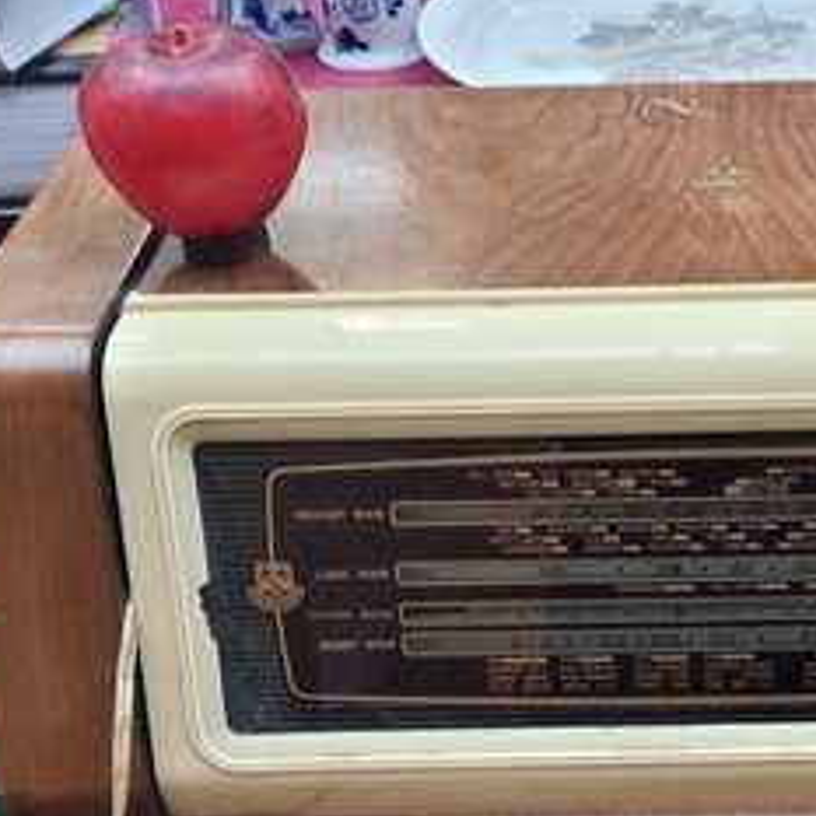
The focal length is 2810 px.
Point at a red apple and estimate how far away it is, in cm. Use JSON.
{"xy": [197, 134], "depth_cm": 90.1}
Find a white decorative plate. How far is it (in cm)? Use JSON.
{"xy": [691, 33], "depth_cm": 140.5}
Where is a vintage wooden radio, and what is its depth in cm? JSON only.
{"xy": [747, 618], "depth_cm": 93.4}
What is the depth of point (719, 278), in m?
0.93
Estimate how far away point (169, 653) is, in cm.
93.9
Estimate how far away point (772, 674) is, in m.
0.95
